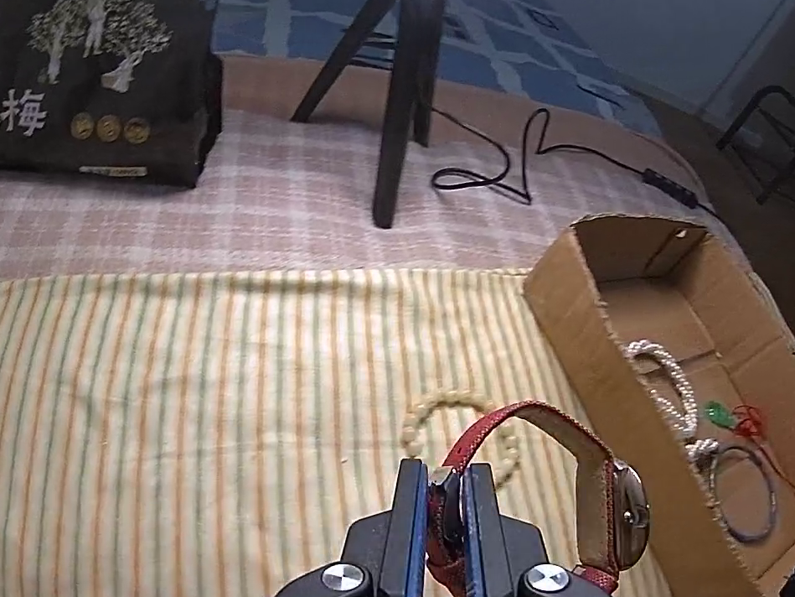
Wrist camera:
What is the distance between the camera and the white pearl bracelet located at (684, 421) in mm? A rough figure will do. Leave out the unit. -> 311
